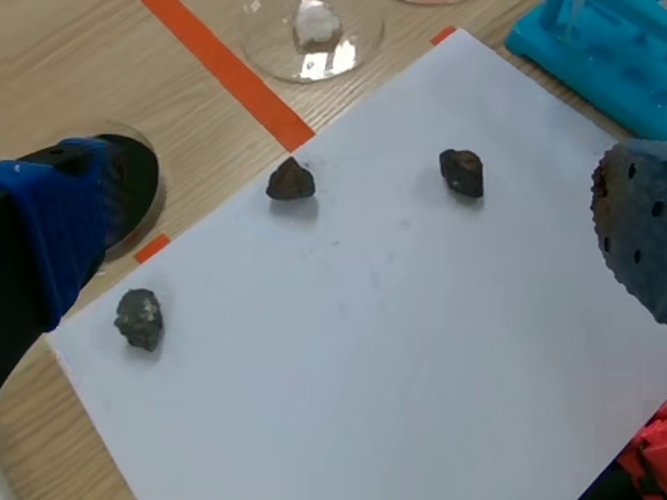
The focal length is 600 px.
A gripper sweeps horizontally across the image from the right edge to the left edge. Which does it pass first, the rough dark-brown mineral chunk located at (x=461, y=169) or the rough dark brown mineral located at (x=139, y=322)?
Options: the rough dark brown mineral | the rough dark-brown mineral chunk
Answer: the rough dark-brown mineral chunk
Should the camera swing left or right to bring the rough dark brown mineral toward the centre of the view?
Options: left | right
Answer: left
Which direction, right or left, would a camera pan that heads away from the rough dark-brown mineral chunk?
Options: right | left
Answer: left
